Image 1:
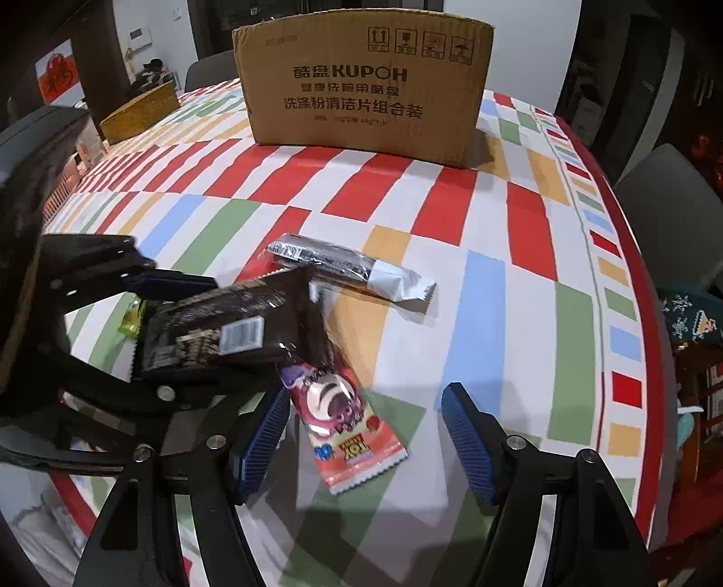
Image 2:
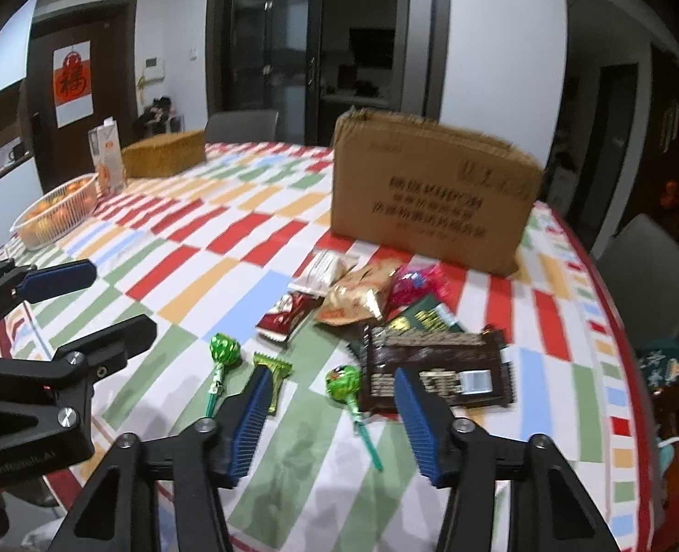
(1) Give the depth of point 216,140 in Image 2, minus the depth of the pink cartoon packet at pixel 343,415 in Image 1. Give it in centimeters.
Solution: 79.3cm
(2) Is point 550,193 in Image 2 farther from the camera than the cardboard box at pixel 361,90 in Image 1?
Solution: Yes
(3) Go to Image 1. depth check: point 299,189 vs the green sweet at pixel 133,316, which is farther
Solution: Point 299,189
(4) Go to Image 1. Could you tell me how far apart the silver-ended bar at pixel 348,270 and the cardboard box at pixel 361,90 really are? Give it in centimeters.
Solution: 17.0cm
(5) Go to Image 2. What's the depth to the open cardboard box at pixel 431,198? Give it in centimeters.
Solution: 28.9cm
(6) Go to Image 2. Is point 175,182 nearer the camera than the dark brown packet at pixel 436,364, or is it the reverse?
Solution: The dark brown packet at pixel 436,364
